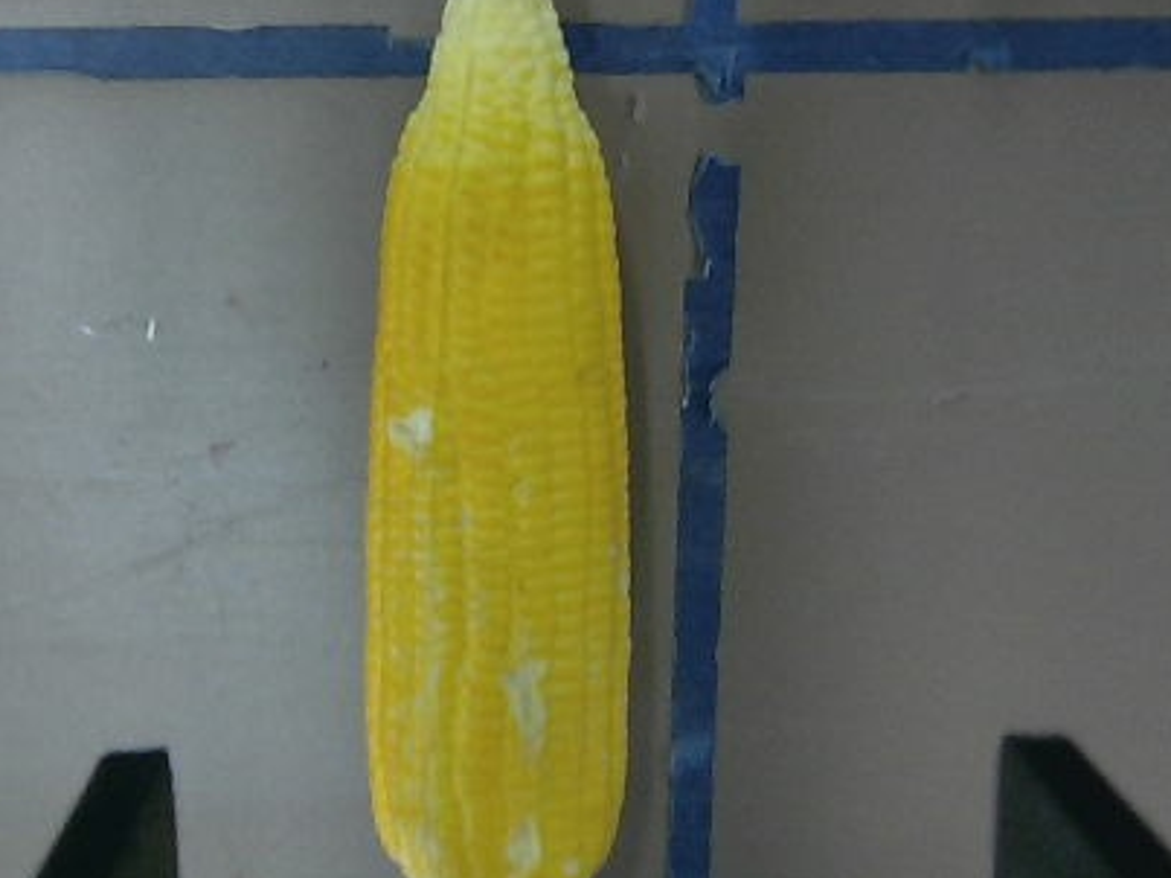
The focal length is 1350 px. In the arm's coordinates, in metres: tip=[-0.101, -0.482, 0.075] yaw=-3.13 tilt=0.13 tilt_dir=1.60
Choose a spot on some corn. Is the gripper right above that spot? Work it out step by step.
Corn: pixel (498, 507)
Spot straight below the gripper: (543, 523)
Offset right in the image ≈ -0.008 m
Offset up in the image ≈ 0.003 m
Image right, in the arm's axes = (cos(yaw), sin(yaw)) = (cos(-3.13), sin(-3.13)) = (-1.000, -0.012)
Image up, in the arm's axes = (-sin(yaw), cos(yaw)) = (0.012, -1.000)
Move = offset right × image right + offset up × image up = -0.008 × (-1.000, -0.012) + 0.003 × (0.012, -1.000) = (0.008, -0.003) m
New position = tip + move = (-0.101, -0.482) + (0.008, -0.003) = (-0.093, -0.485) m
Length of the move = √(0.008² + (-0.003)²) = 0.009 m
Lined up (within 0.02 m)? 0.009 < 0.02, so yes
